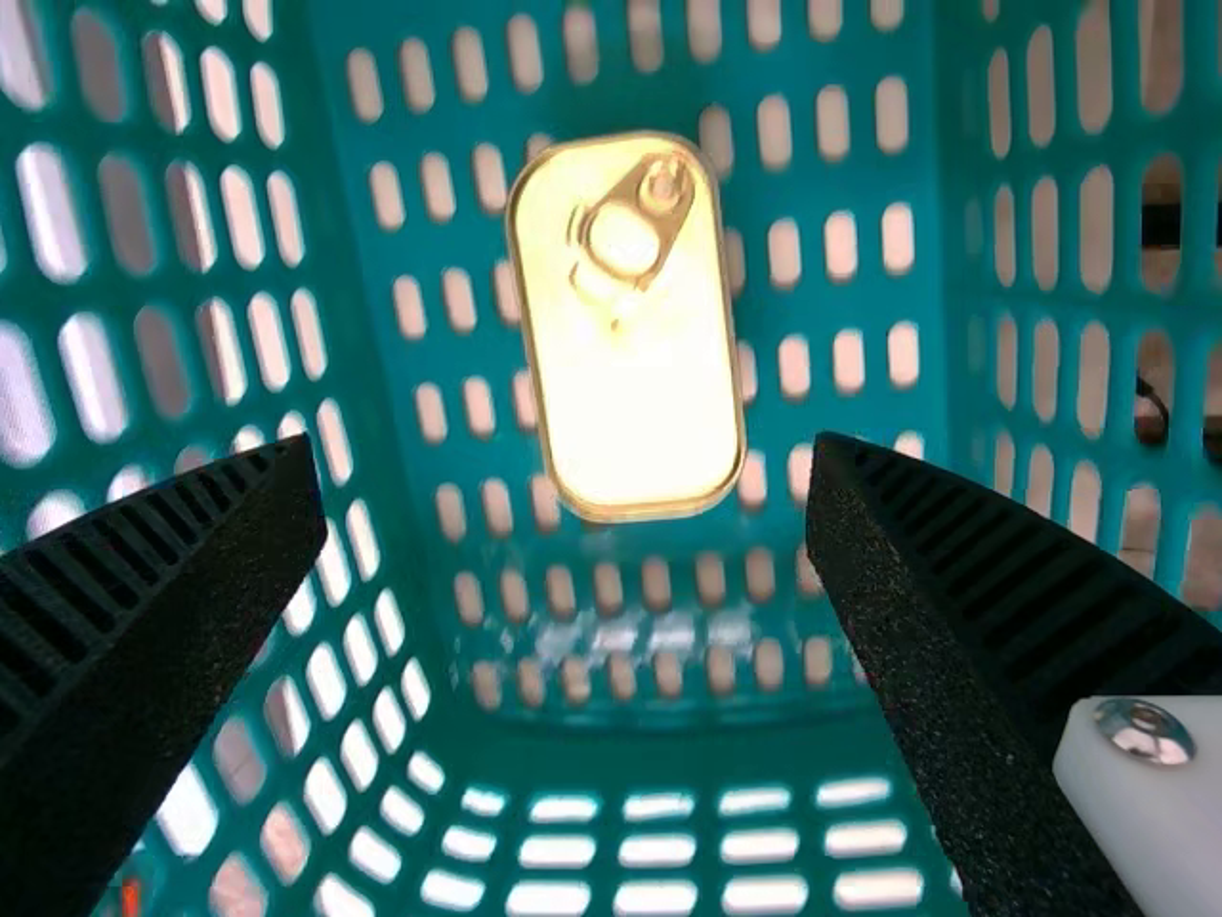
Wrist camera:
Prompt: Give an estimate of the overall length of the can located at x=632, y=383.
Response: 10.4 cm

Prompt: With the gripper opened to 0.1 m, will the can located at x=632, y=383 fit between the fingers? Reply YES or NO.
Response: YES

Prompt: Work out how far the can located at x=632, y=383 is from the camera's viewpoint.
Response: 20.7 cm

